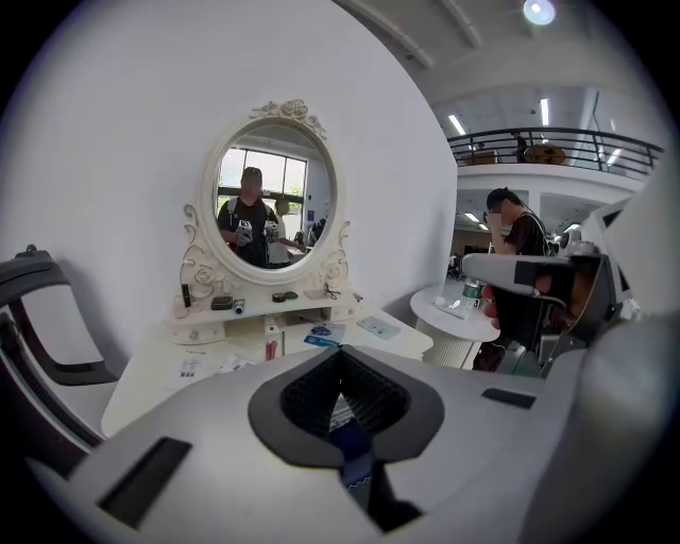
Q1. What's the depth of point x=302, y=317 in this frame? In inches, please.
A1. 23.8

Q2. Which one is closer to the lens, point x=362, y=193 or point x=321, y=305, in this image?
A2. point x=321, y=305

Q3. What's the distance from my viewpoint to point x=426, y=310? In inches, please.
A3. 32.2

